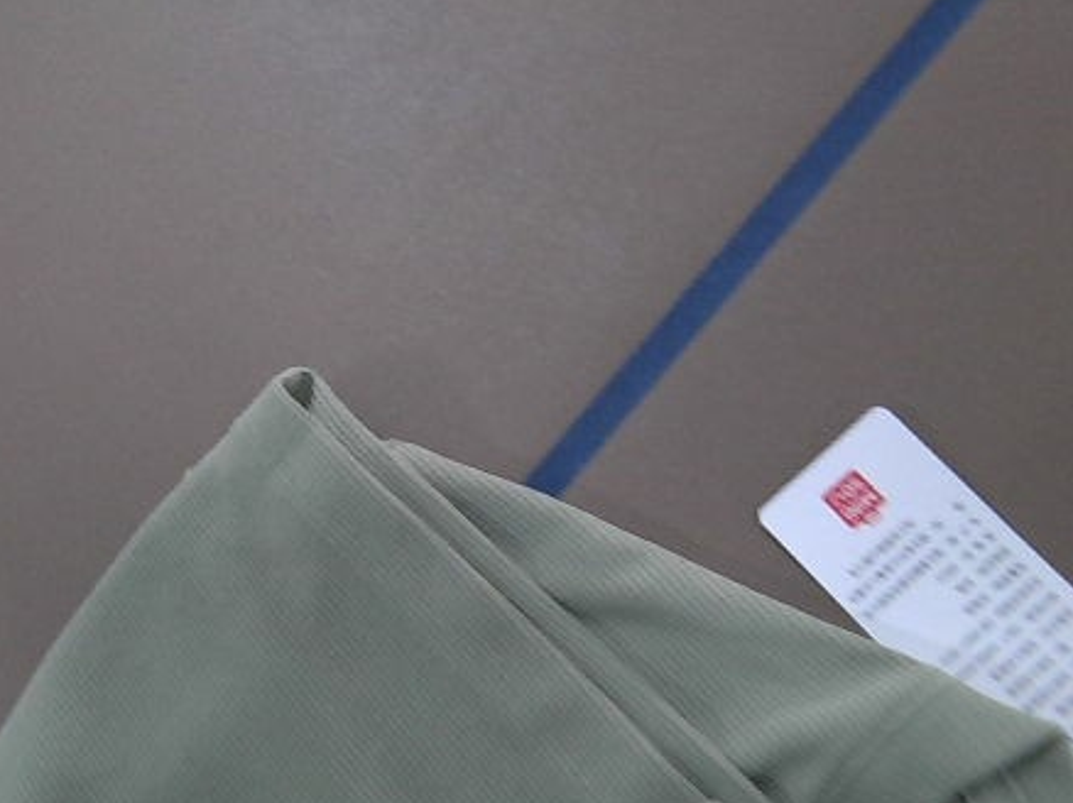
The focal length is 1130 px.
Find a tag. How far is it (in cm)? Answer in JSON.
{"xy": [941, 581], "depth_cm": 25.1}
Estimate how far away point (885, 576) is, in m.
0.25
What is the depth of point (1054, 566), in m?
0.25
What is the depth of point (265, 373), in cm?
30.7
